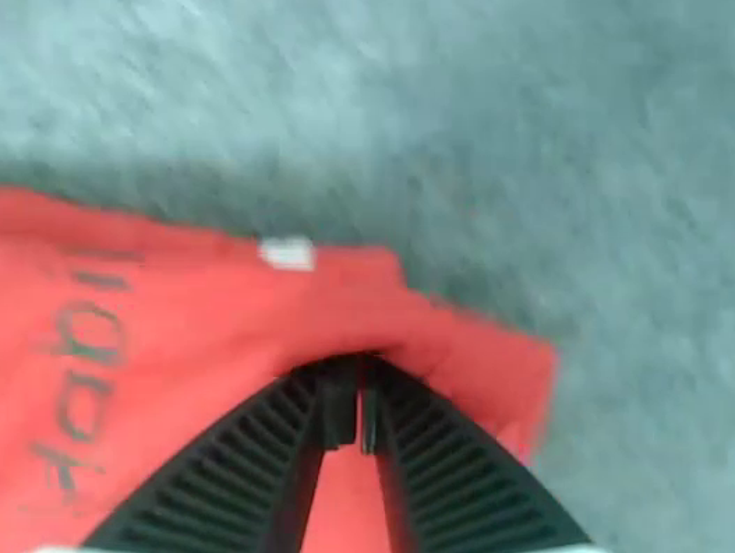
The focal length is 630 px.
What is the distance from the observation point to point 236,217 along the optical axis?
0.483ft

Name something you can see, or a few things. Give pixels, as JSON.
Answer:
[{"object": "red shirt", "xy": [148, 377]}]

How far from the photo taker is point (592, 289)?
0.487 feet

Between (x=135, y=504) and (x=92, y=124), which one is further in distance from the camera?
(x=92, y=124)

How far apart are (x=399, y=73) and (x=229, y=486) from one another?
0.091 metres

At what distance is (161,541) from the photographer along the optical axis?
3.19 inches

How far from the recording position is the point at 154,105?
14.1cm

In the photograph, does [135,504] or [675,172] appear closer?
[135,504]

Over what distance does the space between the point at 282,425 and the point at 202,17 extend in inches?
3.43

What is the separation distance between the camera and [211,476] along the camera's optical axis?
94 millimetres

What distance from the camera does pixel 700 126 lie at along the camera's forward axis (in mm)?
137

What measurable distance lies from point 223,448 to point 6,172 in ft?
0.301

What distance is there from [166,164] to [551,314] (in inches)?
3.80

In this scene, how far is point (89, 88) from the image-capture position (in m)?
0.141

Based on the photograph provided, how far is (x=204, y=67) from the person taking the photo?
138 mm

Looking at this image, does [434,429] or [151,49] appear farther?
[151,49]

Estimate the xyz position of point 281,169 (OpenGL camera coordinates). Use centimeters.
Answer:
(-2.0, 2.4, -14.4)

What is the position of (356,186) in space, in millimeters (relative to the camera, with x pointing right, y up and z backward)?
(-3, 21, -144)
